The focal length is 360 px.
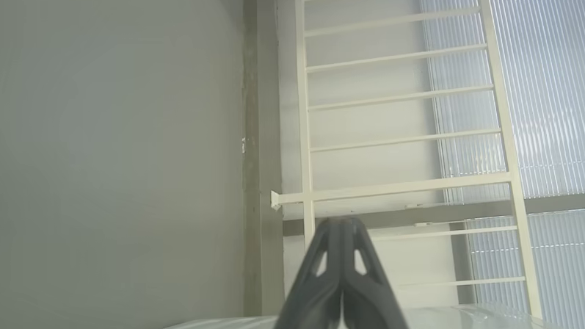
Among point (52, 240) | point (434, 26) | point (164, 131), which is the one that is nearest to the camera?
point (52, 240)

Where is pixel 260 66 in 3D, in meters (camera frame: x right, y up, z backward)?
(-0.104, 0.340, -1.277)

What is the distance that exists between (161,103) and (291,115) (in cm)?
55.5

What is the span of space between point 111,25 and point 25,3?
0.550 ft

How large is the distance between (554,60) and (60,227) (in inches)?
55.52

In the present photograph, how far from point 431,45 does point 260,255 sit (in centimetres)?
91.2

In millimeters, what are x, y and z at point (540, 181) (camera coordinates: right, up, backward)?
(808, -55, -1055)

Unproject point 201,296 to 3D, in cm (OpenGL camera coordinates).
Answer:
(-21.7, -32.3, -92.2)

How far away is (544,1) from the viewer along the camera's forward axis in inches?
44.15

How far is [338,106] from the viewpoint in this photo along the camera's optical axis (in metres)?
1.281

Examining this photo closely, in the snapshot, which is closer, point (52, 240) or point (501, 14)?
point (52, 240)

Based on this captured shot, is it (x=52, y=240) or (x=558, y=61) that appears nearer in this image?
(x=52, y=240)

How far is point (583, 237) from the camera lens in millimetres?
994

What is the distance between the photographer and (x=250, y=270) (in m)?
1.140

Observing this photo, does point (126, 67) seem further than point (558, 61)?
No

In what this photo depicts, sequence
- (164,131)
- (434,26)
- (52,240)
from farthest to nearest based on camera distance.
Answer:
(434,26)
(164,131)
(52,240)

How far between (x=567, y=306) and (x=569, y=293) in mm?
41

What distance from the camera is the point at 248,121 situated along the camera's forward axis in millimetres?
1220

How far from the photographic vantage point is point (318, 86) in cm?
132.5

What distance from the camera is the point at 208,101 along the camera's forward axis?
105.2cm

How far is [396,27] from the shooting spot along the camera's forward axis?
124.5cm

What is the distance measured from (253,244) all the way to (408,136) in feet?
2.041

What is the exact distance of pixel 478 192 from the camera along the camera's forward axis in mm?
1069
